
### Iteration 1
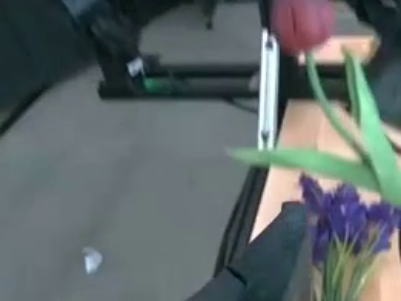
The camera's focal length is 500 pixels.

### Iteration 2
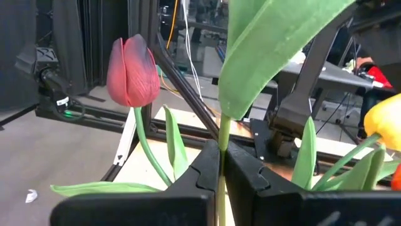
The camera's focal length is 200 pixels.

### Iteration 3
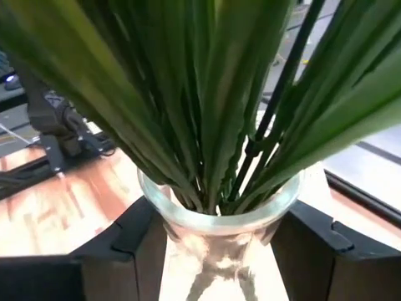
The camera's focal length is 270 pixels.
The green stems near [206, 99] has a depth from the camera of 0.2 ft.
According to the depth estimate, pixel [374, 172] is 5.7 ft from the camera.
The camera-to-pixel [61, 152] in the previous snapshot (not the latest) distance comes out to 4.9 ft.
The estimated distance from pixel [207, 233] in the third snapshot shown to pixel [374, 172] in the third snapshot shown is 6.6 ft.
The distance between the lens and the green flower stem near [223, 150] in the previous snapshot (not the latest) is 0.3 ft.
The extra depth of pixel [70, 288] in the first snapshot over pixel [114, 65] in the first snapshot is 2.8 ft.
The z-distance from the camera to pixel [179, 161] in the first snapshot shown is 6.3 ft.
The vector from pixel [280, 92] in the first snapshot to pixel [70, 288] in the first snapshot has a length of 3.8 ft.
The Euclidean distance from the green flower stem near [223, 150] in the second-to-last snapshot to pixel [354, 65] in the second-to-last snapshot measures 9.2 ft.
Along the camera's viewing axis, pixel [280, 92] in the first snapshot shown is 2.1 ft out.
